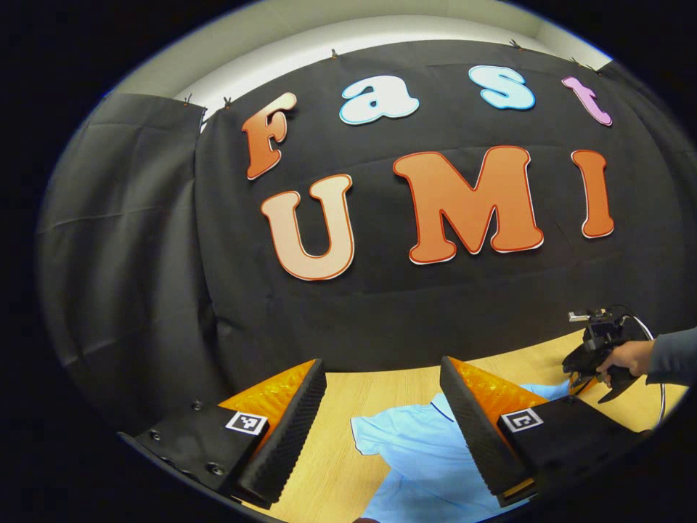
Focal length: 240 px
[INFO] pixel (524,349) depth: 0.507 m.
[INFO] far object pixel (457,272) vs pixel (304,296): Pixel (304,296).
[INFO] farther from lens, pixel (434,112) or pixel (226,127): Pixel (226,127).
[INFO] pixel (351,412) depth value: 0.496 m.
